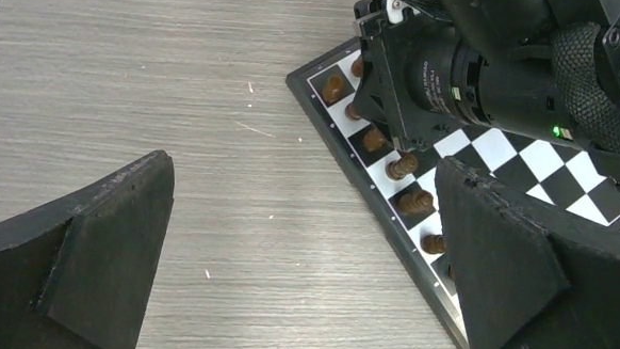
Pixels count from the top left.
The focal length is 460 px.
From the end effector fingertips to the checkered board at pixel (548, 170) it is 13.6 inches.
